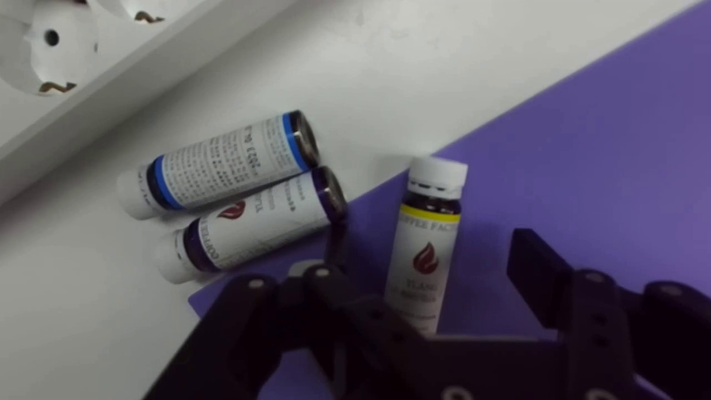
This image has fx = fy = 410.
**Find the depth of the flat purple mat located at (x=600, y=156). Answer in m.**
0.168 metres

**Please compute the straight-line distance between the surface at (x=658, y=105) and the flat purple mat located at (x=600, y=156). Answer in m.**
0.029 metres

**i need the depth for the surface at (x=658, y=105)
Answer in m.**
0.163 metres

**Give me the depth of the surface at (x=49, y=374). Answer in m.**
0.199 metres

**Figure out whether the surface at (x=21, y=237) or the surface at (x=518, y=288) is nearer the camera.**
The surface at (x=518, y=288)

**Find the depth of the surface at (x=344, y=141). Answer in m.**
0.172 metres

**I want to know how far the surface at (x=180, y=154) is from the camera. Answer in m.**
0.157 metres

